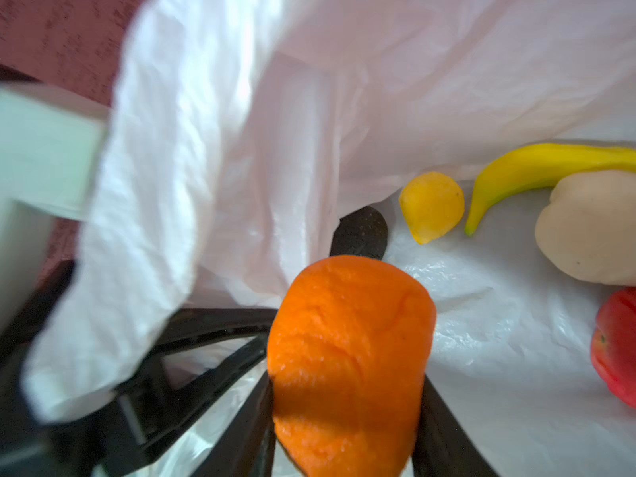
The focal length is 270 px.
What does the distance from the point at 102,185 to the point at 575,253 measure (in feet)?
0.761

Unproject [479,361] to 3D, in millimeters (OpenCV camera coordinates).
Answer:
(136, 95, 215)

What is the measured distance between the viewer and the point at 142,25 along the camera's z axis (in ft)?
0.197

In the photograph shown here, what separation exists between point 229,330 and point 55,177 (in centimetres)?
8.5

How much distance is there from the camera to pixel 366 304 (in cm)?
8.2

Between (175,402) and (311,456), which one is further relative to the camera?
(175,402)

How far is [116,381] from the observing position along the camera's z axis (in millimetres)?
79

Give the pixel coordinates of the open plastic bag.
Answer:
[251, 144]

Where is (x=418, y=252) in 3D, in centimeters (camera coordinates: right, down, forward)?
(9.9, 1.3, 25.5)

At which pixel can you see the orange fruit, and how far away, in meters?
[349,330], 0.079 meters

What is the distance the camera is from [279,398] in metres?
0.086

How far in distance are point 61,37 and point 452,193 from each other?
62.7 cm

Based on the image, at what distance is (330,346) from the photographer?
8.0 centimetres

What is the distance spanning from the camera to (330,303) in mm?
84

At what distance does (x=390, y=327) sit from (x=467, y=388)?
19.4 centimetres

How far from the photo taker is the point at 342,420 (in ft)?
0.250

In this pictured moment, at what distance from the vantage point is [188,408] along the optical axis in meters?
0.126

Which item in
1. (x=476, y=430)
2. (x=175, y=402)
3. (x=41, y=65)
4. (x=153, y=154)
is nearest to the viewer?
(x=153, y=154)

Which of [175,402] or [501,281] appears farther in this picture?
[501,281]
